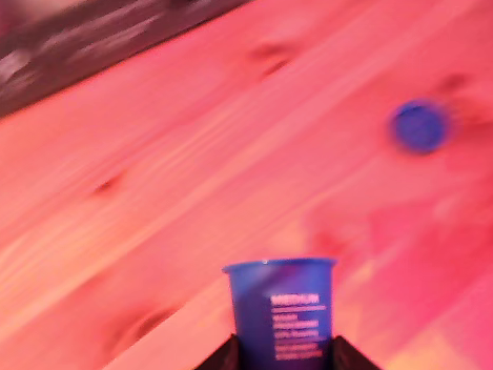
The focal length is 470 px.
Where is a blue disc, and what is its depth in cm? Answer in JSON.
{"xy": [419, 122], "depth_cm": 30.9}
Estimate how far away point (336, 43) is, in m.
0.335
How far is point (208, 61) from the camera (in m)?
0.328
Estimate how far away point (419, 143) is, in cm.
30.2
